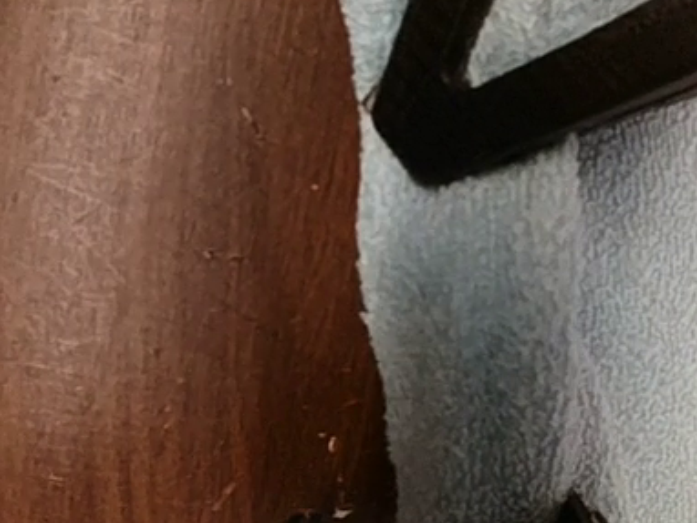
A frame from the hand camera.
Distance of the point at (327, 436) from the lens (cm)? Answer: 11.2 cm
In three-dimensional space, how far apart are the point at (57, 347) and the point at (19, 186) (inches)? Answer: 1.1 in
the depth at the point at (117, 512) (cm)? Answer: 11.0 cm
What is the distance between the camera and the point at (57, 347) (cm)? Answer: 10.4 cm
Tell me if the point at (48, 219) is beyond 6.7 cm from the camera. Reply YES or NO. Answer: YES
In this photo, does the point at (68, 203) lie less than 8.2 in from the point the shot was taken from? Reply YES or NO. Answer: YES
